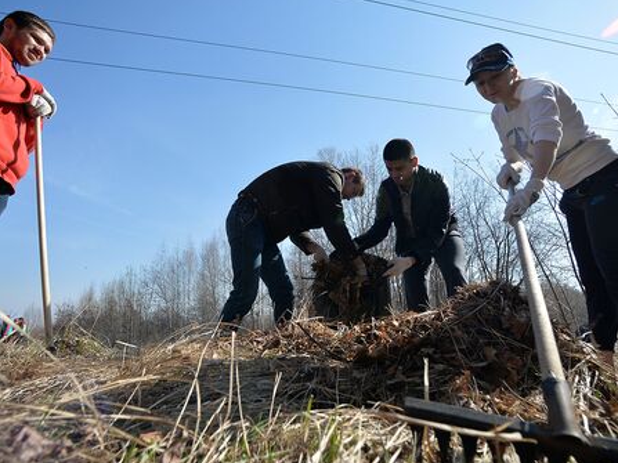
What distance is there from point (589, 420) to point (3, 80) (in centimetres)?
294

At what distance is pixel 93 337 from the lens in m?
2.54

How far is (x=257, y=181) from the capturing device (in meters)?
3.56

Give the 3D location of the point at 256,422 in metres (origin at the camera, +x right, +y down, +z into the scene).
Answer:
(-0.17, 0.62, 1.26)

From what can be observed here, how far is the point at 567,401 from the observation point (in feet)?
3.27

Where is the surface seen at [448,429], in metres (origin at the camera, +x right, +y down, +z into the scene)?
(0.33, 0.47, 0.92)

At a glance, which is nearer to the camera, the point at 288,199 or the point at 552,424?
the point at 552,424

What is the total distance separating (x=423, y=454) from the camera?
3.42ft

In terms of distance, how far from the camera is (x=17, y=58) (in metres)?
2.37

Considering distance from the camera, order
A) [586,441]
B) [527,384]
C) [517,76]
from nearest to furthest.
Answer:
[586,441], [527,384], [517,76]

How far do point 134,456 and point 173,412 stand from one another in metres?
0.42

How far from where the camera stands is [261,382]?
5.47 feet

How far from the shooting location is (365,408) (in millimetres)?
1403

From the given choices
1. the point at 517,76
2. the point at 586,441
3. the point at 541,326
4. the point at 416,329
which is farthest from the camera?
the point at 517,76

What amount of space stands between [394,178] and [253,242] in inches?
60.0

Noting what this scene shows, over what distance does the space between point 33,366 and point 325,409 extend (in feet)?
4.20

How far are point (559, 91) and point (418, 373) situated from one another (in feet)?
5.48

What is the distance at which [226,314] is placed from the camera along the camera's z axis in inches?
124

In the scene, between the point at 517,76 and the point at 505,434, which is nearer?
the point at 505,434

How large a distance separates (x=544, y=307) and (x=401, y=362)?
64cm

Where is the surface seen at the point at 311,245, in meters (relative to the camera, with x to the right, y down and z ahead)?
(0.03, 0.14, 3.95)

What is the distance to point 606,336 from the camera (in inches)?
84.6

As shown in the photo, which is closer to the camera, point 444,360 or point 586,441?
point 586,441
